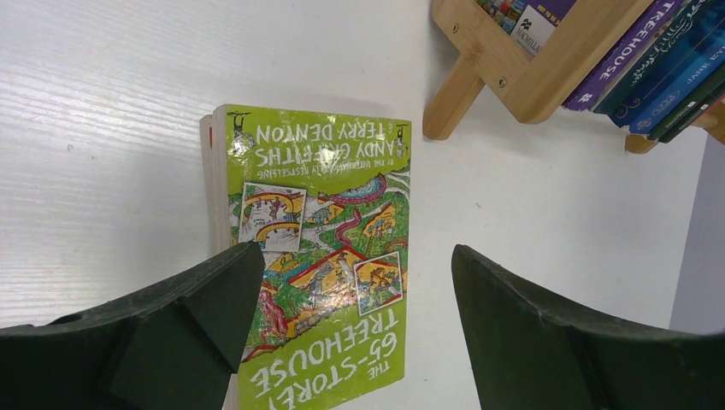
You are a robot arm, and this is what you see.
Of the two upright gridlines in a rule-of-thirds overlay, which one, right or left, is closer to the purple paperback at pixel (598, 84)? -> right
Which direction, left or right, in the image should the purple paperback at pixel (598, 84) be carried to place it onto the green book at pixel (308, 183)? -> left
